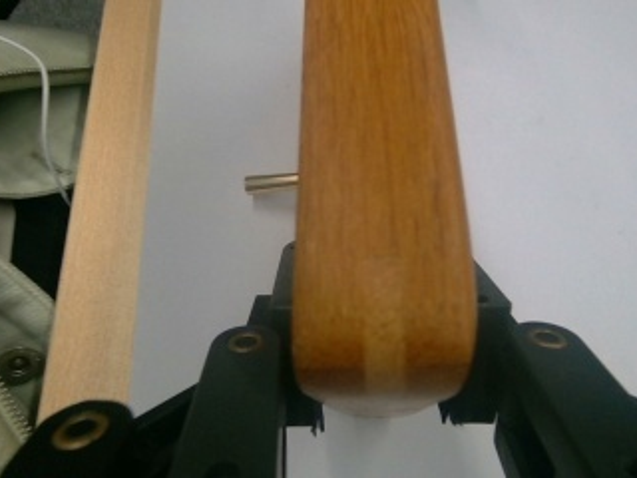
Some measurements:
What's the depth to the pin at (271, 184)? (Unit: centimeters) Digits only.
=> 18.2
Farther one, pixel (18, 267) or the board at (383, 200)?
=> pixel (18, 267)
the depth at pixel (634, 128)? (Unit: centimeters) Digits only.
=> 23.0
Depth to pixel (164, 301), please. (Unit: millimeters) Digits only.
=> 162
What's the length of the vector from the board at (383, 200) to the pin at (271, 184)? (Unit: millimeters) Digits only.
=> 115
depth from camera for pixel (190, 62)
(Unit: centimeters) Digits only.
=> 20.5
